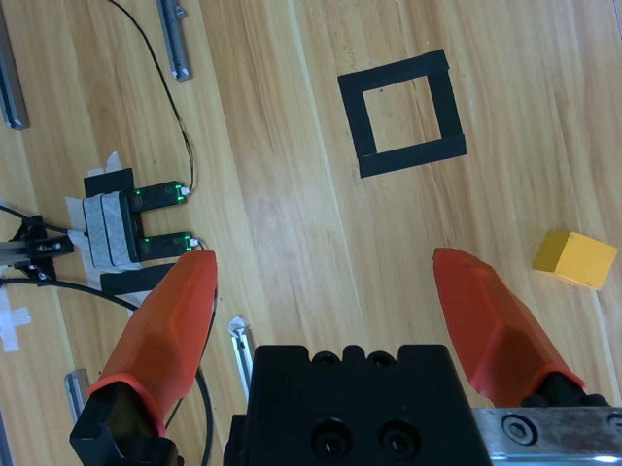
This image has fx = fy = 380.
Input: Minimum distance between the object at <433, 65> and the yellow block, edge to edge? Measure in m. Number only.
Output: 0.104
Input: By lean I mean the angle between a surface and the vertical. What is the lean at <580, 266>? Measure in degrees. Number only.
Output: 90
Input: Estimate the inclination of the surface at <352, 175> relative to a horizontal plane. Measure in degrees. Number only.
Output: 0
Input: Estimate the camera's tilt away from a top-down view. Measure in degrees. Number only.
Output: 6
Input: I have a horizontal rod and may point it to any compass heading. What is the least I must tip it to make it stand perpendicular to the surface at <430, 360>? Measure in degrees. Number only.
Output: 26
